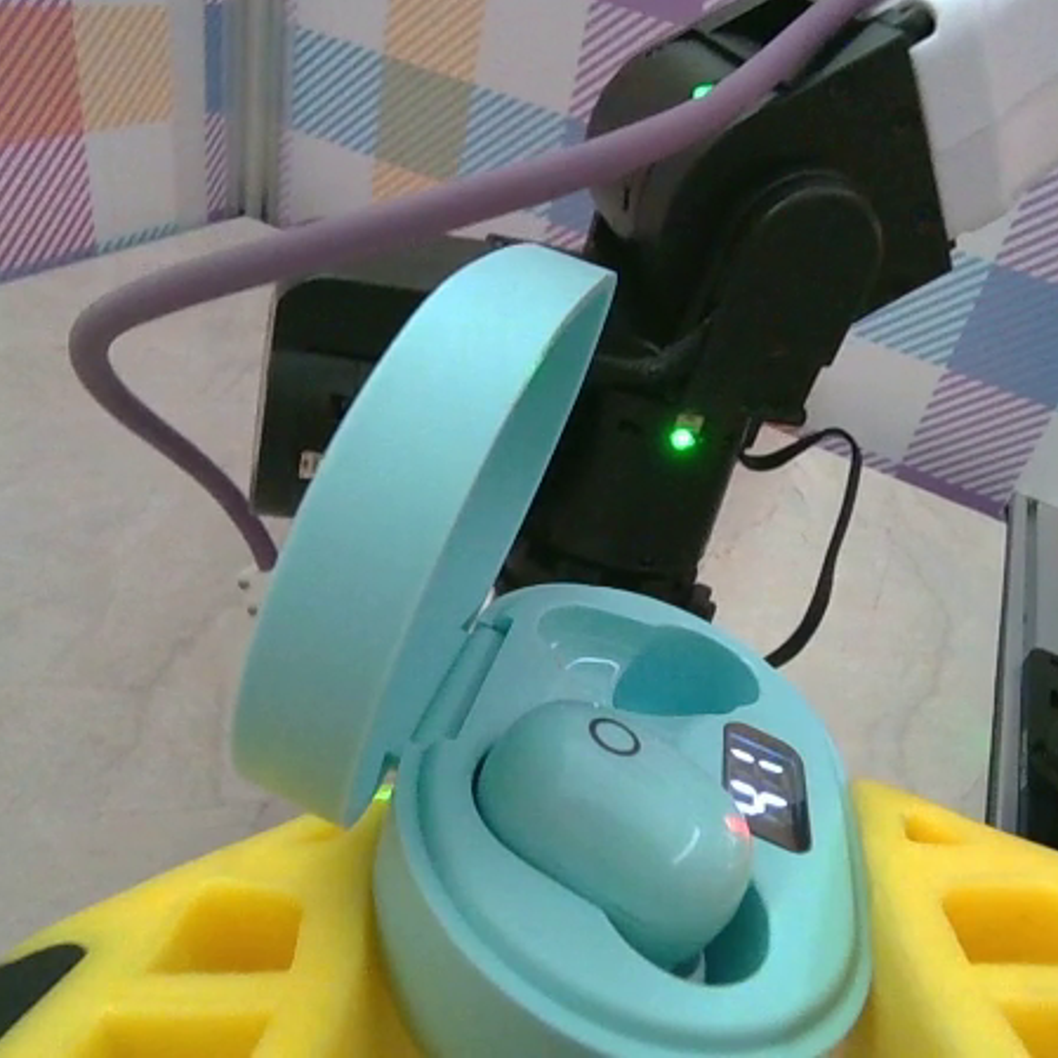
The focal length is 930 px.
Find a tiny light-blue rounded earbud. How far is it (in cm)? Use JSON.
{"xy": [602, 804], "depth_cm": 6.8}
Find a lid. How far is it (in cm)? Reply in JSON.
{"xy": [418, 498], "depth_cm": 6.6}
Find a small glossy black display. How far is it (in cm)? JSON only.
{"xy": [764, 769], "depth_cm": 8.4}
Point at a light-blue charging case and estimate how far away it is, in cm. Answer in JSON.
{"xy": [382, 670], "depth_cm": 6.5}
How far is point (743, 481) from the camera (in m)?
0.652
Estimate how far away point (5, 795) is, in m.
0.338
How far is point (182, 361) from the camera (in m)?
0.610
